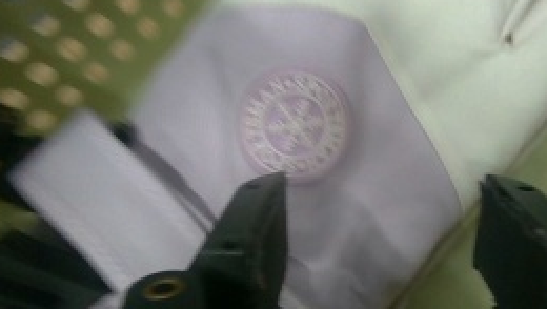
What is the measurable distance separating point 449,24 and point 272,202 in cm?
5.9

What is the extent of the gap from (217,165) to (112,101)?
13.8 cm

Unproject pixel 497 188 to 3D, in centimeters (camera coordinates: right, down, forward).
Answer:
(4.6, 0.7, 8.8)

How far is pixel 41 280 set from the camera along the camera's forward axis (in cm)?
12.7

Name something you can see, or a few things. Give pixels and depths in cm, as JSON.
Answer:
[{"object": "glove", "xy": [333, 139], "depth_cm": 9.9}]

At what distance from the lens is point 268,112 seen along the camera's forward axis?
0.101 metres

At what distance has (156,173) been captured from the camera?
10.4 cm

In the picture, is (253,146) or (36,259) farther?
(36,259)

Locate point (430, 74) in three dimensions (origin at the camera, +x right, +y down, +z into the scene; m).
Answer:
(0.036, -0.018, 0.103)

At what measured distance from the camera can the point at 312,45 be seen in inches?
4.01

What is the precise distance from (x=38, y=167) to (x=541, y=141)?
0.166m

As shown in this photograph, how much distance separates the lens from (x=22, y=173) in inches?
4.25

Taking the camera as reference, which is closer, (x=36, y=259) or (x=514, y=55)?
(x=514, y=55)

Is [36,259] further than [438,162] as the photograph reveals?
Yes

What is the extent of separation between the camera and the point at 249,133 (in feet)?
0.333

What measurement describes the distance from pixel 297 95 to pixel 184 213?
0.035m

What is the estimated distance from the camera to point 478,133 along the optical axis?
0.100 m

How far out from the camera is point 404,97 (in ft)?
0.333
